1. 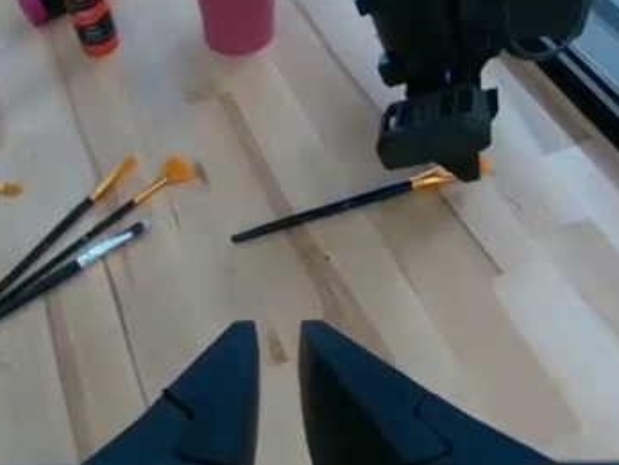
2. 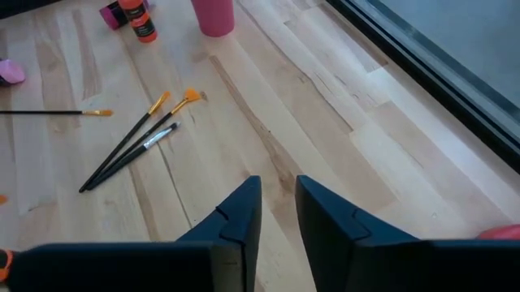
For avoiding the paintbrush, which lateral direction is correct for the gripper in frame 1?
right
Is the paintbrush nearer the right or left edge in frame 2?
left
